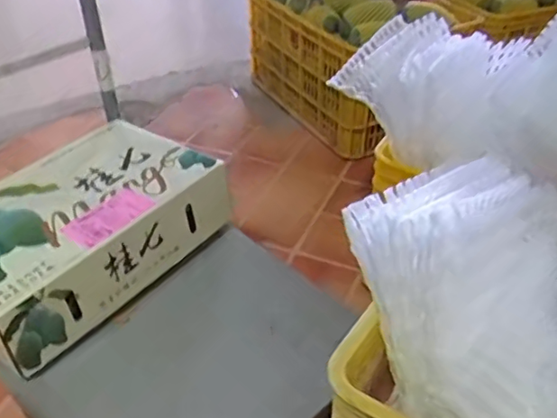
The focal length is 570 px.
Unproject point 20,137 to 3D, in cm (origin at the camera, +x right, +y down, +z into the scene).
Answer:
(-70.7, -19.6, 157.2)

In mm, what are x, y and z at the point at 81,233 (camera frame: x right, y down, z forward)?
(-287, 36, 831)

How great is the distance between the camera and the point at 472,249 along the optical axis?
621 mm

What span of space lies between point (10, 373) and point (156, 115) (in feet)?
3.359

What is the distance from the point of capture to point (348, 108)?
1.381 m

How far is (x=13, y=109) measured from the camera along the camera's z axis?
5.022ft

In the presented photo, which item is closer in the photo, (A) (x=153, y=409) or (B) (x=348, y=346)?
(B) (x=348, y=346)

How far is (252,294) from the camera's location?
87.5 centimetres

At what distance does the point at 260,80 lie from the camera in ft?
5.633

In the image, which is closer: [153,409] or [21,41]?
[153,409]

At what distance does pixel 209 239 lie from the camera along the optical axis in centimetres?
98.1

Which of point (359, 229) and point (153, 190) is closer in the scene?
point (359, 229)

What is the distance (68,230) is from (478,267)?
0.571 metres

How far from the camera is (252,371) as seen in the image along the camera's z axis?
86.9 cm

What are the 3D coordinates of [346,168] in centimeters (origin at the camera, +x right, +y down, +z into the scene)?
(16.4, -9.9, 137.9)

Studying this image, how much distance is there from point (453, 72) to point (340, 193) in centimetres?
47.1

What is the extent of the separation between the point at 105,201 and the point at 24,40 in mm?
1014

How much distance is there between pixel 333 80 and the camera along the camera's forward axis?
3.267 feet

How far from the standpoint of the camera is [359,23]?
1349 mm

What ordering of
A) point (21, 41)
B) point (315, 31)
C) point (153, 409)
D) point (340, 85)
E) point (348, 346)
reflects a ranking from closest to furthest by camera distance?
point (348, 346) < point (153, 409) < point (340, 85) < point (315, 31) < point (21, 41)

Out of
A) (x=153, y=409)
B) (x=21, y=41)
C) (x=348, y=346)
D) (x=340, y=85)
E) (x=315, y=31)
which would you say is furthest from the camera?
(x=21, y=41)

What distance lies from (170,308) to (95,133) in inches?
15.24

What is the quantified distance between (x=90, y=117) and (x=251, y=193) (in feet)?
1.670
